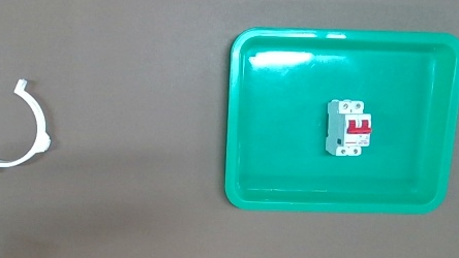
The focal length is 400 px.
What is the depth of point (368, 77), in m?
0.591
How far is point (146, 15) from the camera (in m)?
0.577
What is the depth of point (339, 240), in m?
0.634
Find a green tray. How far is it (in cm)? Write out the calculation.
Location: (245, 189)
Endpoints: (227, 117), (456, 124)
Size in the image = sqrt((456 - 227)^2 + (124 - 117)^2) = 229 px
Real size ≈ 33.6 cm
Distance from the camera = focal length * real size / size in the image = 400 * 33.6 / 229 = 58.7 cm
